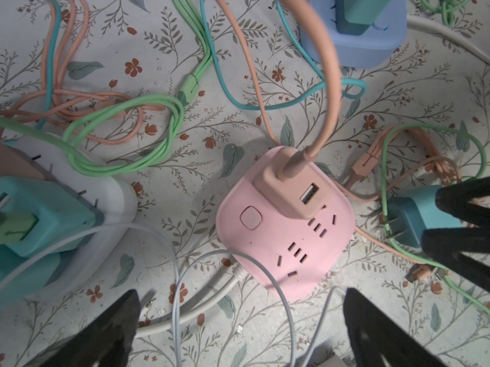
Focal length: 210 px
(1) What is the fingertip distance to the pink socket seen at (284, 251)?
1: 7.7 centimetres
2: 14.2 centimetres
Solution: 1
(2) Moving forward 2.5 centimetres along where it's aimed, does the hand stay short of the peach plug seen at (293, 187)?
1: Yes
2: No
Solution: 1
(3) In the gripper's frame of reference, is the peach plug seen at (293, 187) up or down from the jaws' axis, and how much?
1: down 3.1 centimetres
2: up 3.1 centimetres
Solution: 2
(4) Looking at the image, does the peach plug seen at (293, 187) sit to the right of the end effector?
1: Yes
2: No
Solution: 1
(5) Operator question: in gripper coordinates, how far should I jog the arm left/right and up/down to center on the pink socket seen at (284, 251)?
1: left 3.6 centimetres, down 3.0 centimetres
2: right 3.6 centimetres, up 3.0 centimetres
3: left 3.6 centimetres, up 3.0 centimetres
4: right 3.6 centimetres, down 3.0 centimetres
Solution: 4
